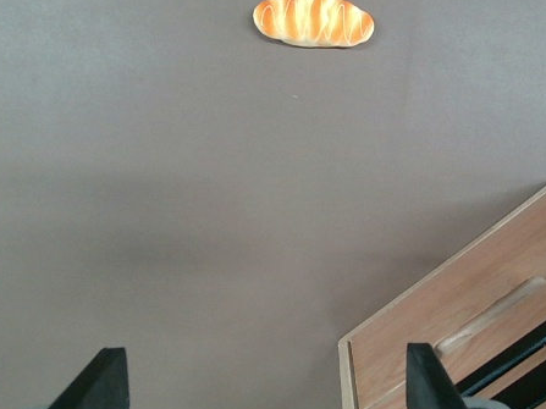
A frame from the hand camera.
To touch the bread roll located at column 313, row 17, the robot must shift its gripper 3.0 cm to the right, 16.7 cm up and 38.9 cm forward.
